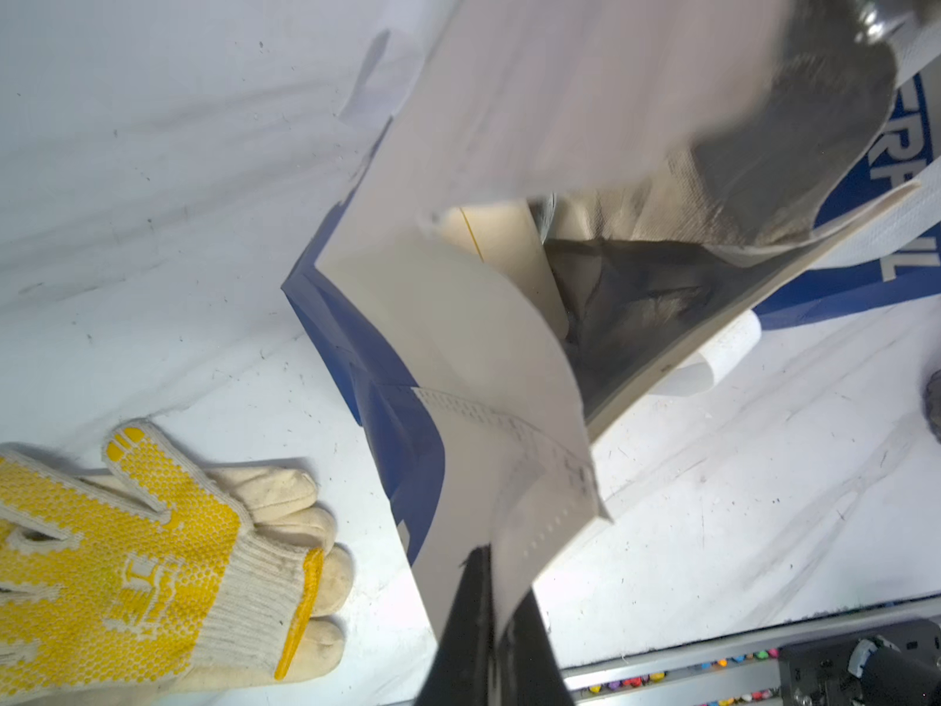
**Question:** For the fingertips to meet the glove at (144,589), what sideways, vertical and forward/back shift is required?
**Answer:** left 220 millimeters, down 149 millimeters, forward 94 millimeters

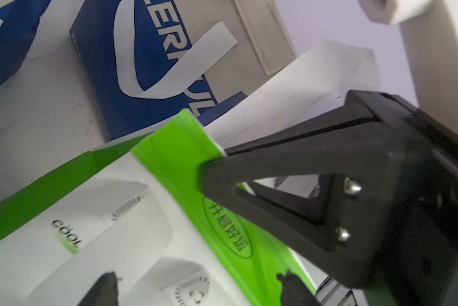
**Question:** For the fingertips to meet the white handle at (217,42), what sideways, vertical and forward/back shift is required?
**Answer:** right 14 millimeters, up 19 millimeters, forward 221 millimeters

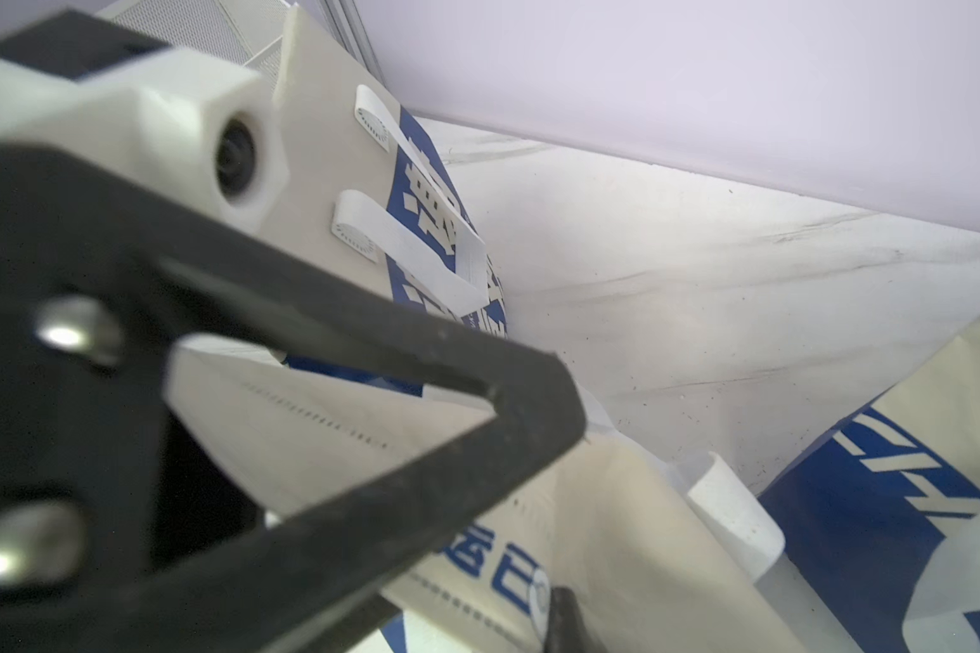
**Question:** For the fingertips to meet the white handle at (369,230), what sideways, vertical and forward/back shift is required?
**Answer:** left 90 millimeters, up 50 millimeters, forward 166 millimeters

